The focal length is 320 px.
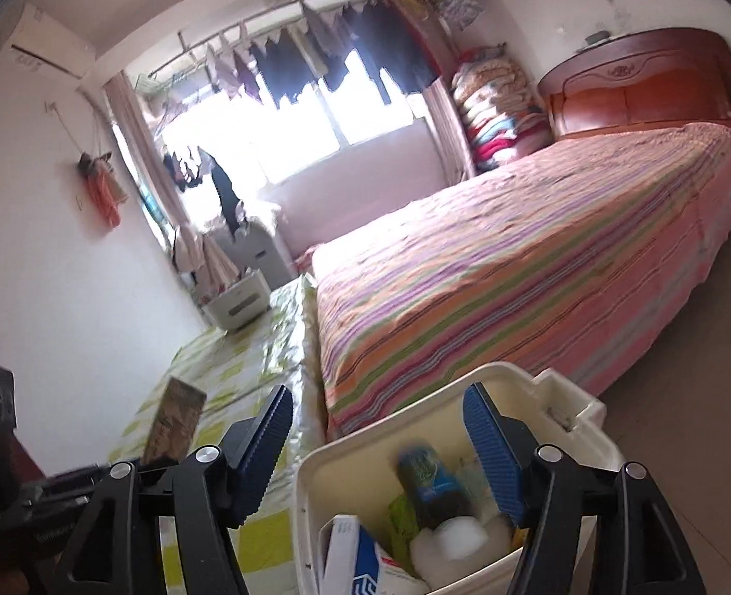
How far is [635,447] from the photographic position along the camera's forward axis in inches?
15.50

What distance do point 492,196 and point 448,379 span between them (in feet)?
2.43

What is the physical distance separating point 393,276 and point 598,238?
39.2 centimetres

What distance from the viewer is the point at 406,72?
2101 millimetres

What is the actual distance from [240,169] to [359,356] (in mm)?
2706

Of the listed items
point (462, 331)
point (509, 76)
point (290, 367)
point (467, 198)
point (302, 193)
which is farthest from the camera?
point (302, 193)

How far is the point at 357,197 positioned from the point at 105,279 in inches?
87.45

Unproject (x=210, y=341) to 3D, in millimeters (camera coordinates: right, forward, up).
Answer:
(-497, 936, -135)

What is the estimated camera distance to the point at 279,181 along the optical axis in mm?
2657

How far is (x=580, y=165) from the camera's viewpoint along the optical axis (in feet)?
2.93

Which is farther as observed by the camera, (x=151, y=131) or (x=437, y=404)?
(x=151, y=131)

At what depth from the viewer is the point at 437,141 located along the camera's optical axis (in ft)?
8.94

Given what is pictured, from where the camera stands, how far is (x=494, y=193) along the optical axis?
972mm

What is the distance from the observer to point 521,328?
0.43 metres

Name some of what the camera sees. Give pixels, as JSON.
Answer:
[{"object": "dark blurred bottle", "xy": [434, 487]}]

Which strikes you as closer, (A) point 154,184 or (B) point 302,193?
(A) point 154,184

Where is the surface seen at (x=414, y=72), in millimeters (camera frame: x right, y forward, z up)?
(376, 2105, 1830)

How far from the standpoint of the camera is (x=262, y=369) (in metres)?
0.52
